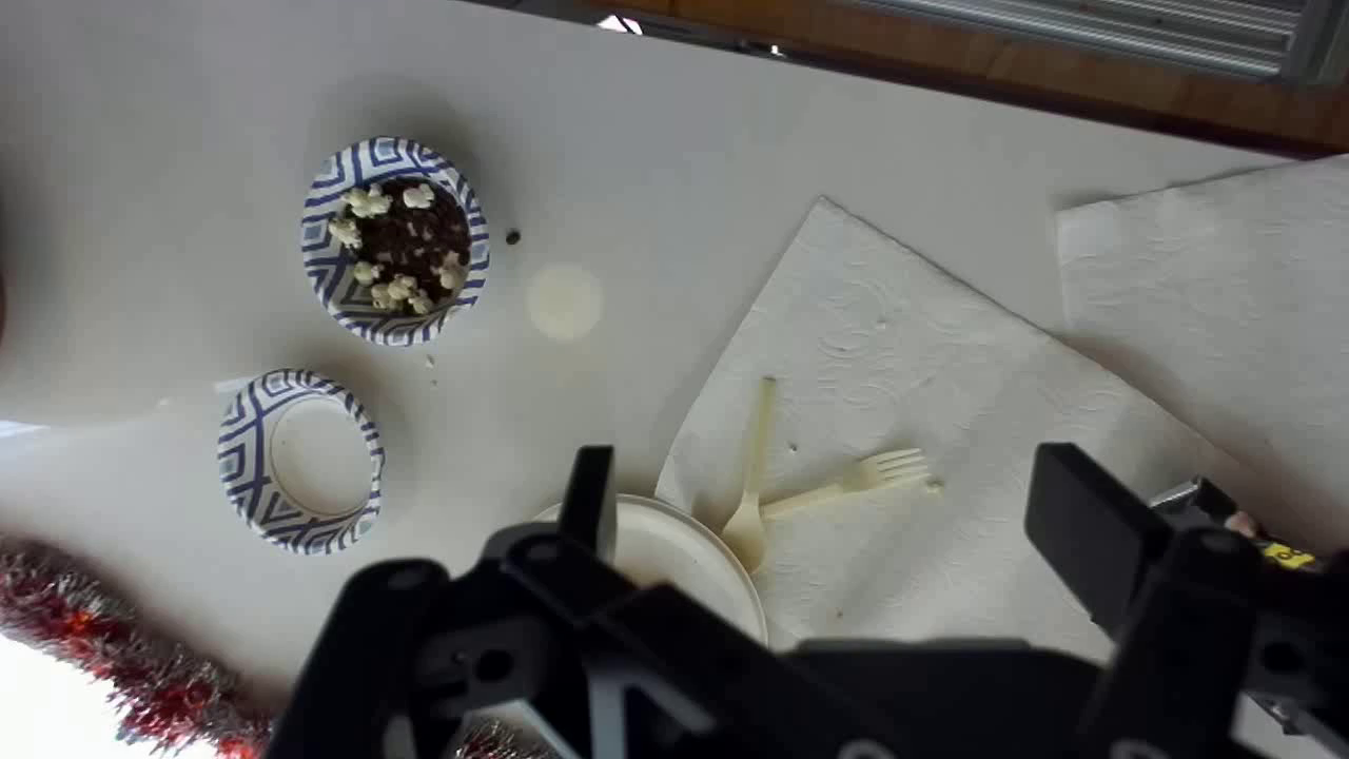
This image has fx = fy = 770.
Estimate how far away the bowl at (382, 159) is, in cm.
56.3
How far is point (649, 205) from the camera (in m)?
0.557
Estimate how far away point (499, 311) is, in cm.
59.6
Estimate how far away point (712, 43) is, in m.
0.546
